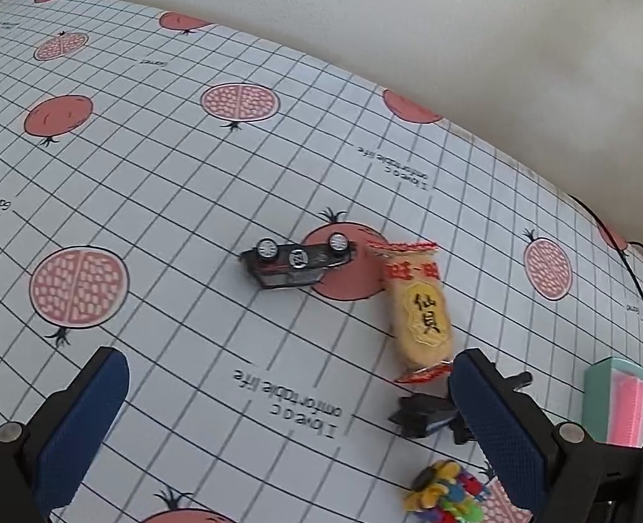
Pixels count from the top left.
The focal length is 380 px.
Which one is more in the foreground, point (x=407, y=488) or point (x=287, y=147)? Point (x=407, y=488).
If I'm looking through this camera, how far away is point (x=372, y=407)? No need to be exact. 22 cm.
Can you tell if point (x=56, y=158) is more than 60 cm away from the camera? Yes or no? No.
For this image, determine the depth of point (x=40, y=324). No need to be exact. 19 cm.
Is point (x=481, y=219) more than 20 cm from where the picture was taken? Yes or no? Yes.
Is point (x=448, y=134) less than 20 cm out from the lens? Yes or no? No.
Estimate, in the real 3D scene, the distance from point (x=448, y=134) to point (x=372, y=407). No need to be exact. 28 cm.
